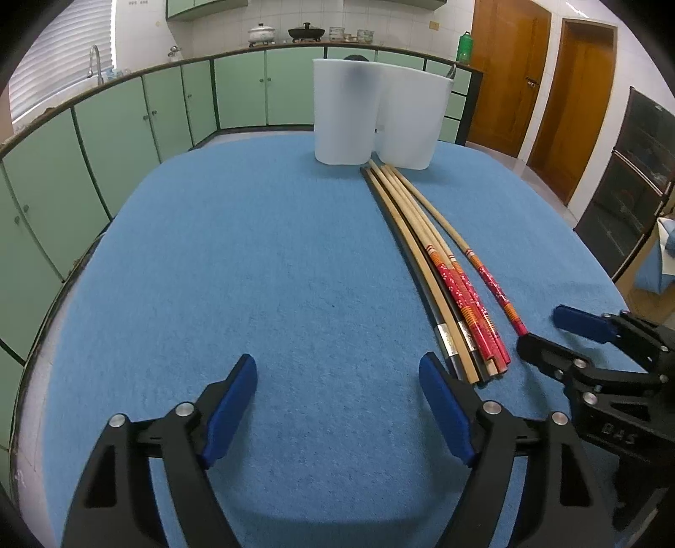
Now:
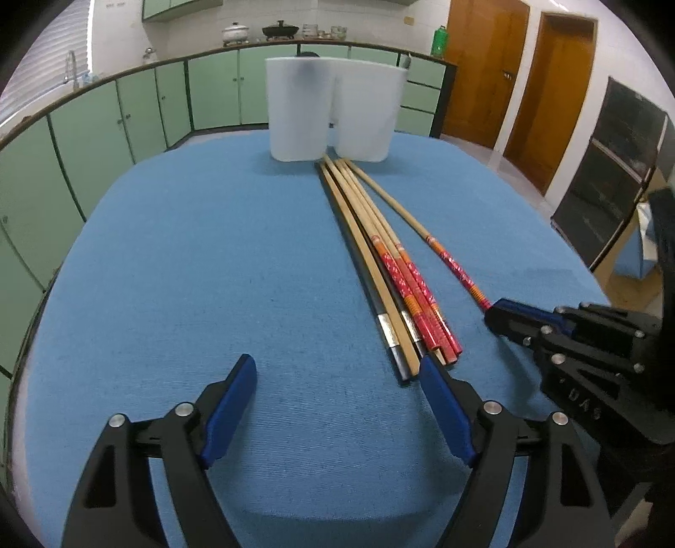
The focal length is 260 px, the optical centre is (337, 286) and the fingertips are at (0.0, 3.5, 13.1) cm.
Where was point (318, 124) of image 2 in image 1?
[366, 129]
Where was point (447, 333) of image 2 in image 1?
[498, 344]
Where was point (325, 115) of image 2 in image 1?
[373, 120]
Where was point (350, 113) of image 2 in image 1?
[397, 119]
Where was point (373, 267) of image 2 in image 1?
[430, 276]
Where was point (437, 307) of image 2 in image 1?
[489, 318]
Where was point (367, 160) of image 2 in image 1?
[410, 168]
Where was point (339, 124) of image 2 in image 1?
[384, 130]
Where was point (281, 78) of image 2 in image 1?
[330, 80]
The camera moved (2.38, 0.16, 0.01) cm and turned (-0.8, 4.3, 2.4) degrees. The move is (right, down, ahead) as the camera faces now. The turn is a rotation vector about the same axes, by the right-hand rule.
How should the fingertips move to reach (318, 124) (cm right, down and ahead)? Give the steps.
In image 1: (366, 129)
Lens distortion: too large to triangulate
Depth by eye: about 23.2 cm
Right of the camera: about -1.9 cm
Down from the camera: about -16.9 cm
From the fingertips = (right, down, depth) - fingertips = (-1.9, -16.9, 23.2) - (0.0, 3.5, 13.1) = (-1.9, -20.4, 10.1) cm
Is that point where the fingertips would close? no
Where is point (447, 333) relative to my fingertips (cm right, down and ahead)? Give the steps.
In image 1: (498, 344)
Lens distortion: too large to triangulate
Depth by eye: about 13.3 cm
Right of the camera: about 6.1 cm
Down from the camera: about 2.6 cm
From the fingertips = (right, down, depth) - fingertips = (6.1, 2.6, 13.3) - (0.0, 3.5, 13.1) = (6.1, -0.9, 0.2) cm
Is that point where the fingertips would close? no
